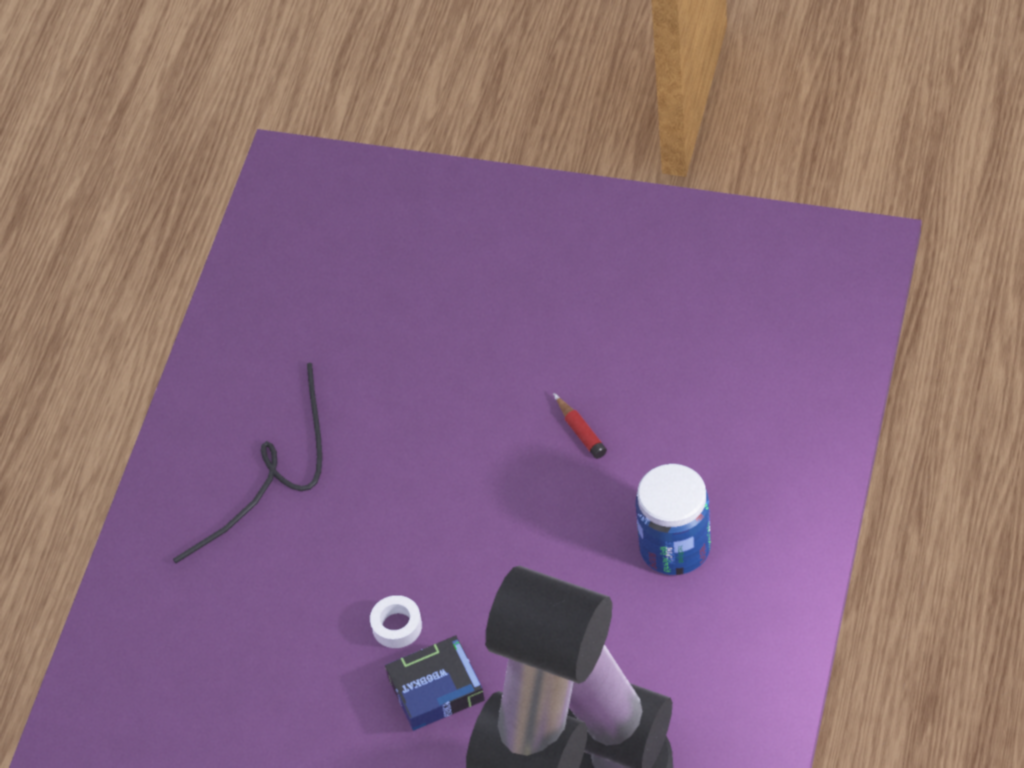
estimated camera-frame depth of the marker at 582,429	10 ft
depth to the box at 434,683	9 ft
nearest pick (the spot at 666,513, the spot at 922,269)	The spot at 666,513
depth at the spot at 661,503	9 ft
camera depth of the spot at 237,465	10 ft
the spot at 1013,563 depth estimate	12 ft
